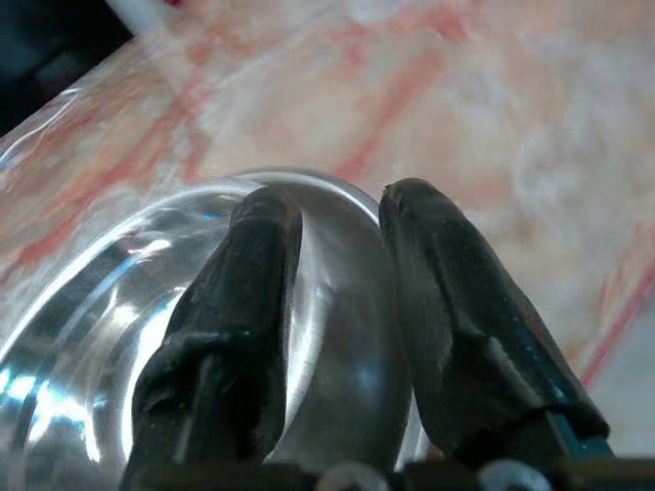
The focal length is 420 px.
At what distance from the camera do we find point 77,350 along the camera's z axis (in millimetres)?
170

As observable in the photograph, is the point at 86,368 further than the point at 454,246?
Yes

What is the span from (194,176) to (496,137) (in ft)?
0.720

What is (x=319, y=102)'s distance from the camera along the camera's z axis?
1.024ft

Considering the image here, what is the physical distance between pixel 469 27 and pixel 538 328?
292 mm

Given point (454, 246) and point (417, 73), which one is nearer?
point (454, 246)

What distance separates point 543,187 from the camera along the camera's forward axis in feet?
0.578

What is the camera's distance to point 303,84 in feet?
1.138

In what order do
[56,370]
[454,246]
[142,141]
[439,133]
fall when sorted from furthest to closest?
[142,141], [439,133], [56,370], [454,246]

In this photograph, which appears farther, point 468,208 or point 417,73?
point 417,73

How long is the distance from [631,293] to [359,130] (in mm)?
176

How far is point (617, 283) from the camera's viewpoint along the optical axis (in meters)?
0.139

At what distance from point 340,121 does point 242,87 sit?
167 mm

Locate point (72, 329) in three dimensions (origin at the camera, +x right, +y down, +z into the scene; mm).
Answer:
(-106, 37, 172)

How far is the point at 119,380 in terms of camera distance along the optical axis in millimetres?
170

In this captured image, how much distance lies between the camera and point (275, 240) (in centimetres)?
7.0

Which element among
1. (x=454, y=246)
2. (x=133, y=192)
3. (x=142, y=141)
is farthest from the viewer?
(x=142, y=141)

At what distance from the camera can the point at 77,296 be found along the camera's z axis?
0.178 m

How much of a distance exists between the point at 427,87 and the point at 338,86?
80mm

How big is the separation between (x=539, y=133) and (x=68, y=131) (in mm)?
599

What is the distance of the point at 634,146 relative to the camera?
172mm

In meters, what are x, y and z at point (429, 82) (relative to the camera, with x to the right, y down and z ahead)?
(0.067, -0.103, 0.267)

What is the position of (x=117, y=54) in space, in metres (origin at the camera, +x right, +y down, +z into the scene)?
(-0.400, -0.358, 0.787)
